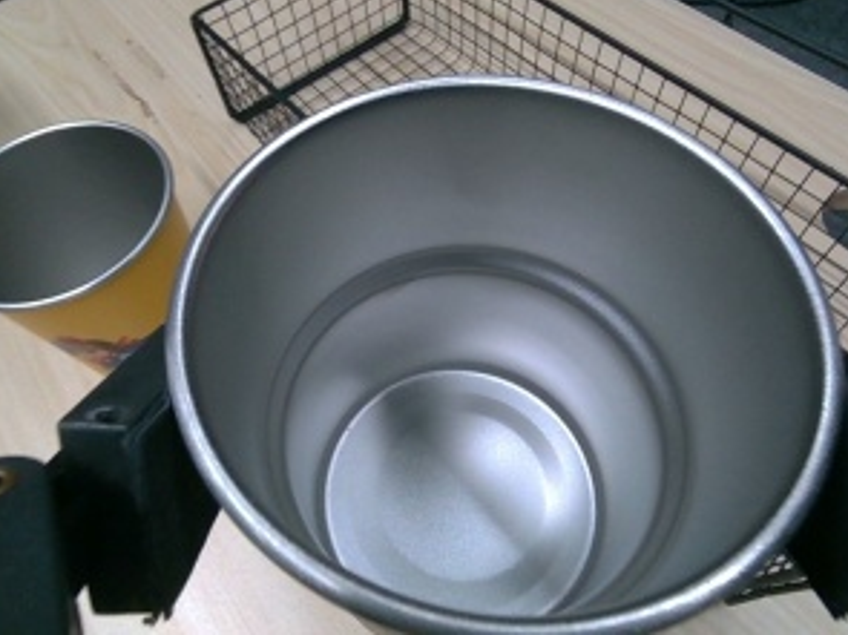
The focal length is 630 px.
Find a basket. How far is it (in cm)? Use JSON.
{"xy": [372, 15], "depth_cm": 44.8}
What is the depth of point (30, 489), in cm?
5.8
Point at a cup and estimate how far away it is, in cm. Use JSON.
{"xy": [58, 231], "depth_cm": 26.8}
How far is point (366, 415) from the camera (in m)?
0.128
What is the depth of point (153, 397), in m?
0.069
